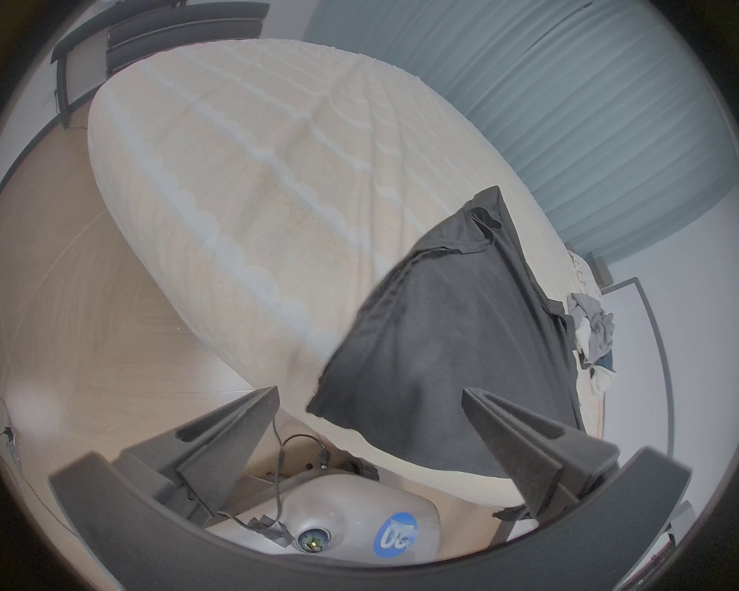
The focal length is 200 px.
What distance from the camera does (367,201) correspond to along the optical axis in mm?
166

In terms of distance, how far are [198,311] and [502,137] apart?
5.841 feet

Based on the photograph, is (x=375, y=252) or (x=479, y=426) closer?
(x=479, y=426)

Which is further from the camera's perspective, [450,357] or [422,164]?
[422,164]

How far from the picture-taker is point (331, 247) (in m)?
0.137

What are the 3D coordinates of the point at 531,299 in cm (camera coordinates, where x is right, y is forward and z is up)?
(27.2, 27.8, -0.8)

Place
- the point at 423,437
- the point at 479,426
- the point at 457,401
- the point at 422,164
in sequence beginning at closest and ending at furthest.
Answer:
the point at 479,426 < the point at 423,437 < the point at 457,401 < the point at 422,164

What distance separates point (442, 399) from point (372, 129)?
1.008ft

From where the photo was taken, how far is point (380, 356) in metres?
0.125

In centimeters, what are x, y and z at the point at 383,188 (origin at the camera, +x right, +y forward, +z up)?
(1.4, 18.2, 10.4)

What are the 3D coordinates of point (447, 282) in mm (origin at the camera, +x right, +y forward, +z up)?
(74, 179, 11)

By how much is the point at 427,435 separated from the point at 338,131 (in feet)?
0.985

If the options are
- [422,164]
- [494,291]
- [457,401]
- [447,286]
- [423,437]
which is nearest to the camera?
[423,437]

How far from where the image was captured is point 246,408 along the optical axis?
0.219 ft

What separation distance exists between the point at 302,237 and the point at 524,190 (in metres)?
1.151

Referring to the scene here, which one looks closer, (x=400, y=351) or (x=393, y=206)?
(x=400, y=351)

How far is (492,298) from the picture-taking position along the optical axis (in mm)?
214

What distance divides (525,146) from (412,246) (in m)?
1.642

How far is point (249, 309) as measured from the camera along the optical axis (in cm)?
10.6

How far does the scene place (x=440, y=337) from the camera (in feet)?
0.502

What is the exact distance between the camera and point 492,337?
190mm

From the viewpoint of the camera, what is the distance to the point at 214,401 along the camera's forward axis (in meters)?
0.331

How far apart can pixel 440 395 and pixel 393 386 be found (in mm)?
42
